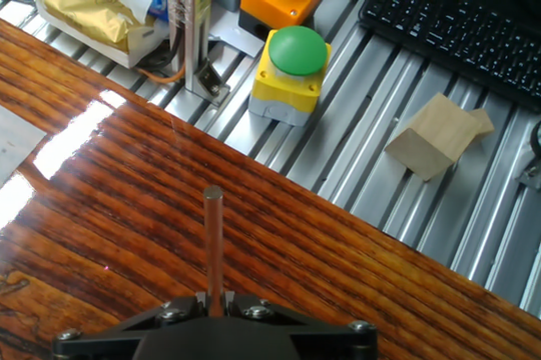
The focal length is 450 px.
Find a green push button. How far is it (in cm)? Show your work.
Pixel: (297, 45)
Endpoints: (268, 51), (326, 51)
Size in pixels = 326 − 268 = 58 px
Actual size ≈ 5.8 cm
Distance = focal length × actual size / size in pixels = 450 × 5.8 / 58 = 45.0 cm
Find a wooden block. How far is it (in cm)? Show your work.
Pixel: (428, 146)
Endpoints: (413, 118), (458, 158)
Size in pixels = √((458 − 413)² + (158 − 118)²) = 60 px
Actual size ≈ 6.0 cm
Distance = focal length × actual size / size in pixels = 450 × 6.0 / 60 = 45.0 cm
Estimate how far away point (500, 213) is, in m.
0.506
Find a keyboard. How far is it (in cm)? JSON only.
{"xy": [473, 40], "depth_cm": 57.0}
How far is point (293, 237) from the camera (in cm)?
47.4
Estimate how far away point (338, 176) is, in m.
0.506
